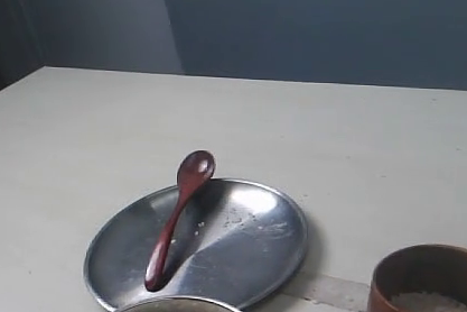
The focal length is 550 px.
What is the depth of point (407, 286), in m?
0.344
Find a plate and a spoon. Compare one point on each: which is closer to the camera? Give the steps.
Plate: at (239, 244), depth ≈ 49.7 cm
Spoon: at (196, 168), depth ≈ 56.9 cm
Comparison: 49.7 < 56.9
Closer: plate
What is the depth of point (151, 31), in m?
1.486
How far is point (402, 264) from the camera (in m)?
0.333
